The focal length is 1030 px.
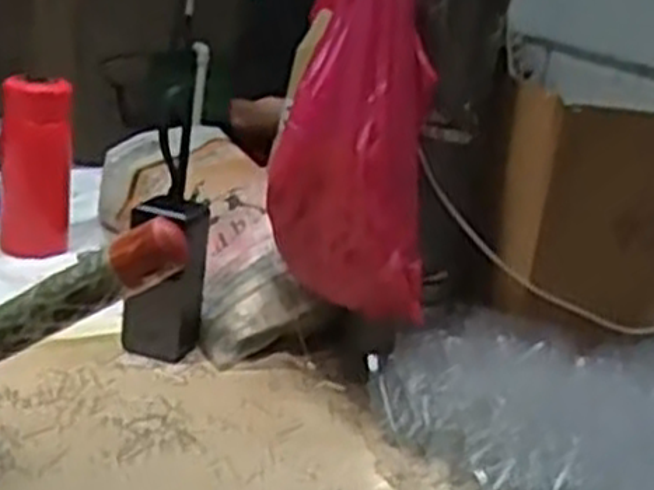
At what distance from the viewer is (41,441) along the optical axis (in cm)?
70.6

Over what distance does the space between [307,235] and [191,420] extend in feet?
0.536

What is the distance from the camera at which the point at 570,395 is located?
0.742 meters

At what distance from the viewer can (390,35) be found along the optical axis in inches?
29.71

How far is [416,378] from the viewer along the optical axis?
2.531ft

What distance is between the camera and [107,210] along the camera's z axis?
3.535 feet

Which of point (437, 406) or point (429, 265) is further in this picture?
point (429, 265)

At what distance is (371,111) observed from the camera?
0.752m

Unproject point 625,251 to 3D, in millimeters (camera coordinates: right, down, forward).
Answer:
(242, 5, 844)

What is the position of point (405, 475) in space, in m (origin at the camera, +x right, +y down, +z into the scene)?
(0.055, 0.162, 0.726)

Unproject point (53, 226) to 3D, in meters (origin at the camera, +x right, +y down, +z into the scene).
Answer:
(-0.275, -0.019, 1.036)

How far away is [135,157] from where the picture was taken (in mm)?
1047

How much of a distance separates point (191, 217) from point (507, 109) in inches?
10.45

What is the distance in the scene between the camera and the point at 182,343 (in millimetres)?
854

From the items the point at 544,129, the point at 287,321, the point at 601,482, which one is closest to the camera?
the point at 601,482

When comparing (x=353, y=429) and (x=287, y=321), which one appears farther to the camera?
(x=287, y=321)

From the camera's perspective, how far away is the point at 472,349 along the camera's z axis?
2.603 ft

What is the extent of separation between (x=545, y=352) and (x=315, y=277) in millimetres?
184

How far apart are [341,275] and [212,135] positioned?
0.373m

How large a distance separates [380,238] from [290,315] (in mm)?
160

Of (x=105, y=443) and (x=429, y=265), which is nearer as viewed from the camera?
(x=105, y=443)

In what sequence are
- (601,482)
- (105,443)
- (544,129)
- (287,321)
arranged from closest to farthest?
(601,482) < (105,443) < (544,129) < (287,321)

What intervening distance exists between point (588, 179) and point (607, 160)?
2.0 centimetres
